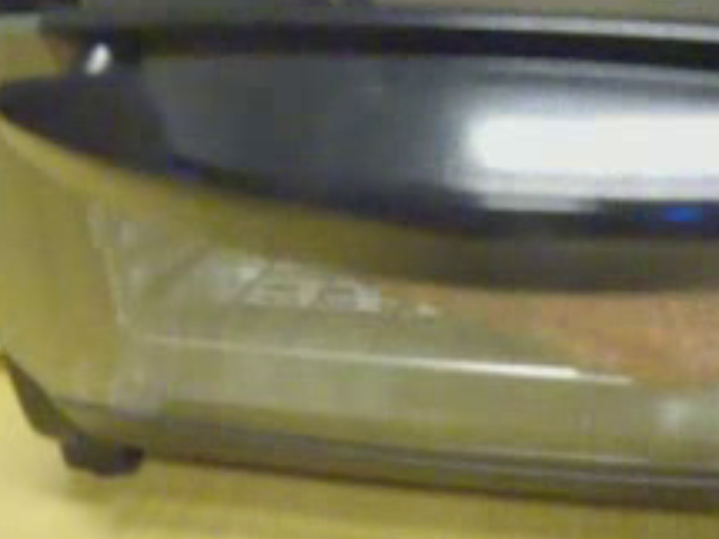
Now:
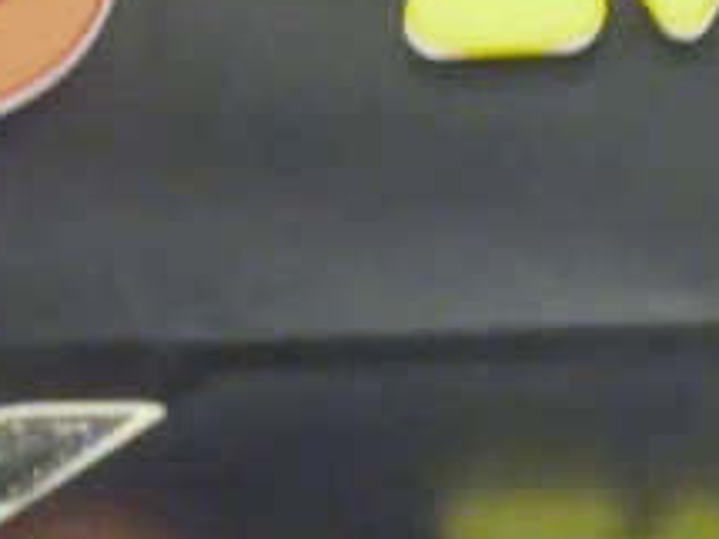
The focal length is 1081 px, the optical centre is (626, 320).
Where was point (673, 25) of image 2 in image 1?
out of view
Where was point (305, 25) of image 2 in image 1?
out of view
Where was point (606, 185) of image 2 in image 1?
out of view
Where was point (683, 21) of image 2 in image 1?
out of view
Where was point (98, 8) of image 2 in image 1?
out of view
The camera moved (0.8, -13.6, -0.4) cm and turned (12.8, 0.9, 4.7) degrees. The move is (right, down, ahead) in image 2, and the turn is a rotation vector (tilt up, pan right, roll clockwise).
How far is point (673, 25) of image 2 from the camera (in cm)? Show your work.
In image 1: out of view, so can't triangulate
Estimated depth ~ 60.0 cm
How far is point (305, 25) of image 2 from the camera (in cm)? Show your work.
In image 1: out of view, so can't triangulate
Estimated depth ~ 58.8 cm
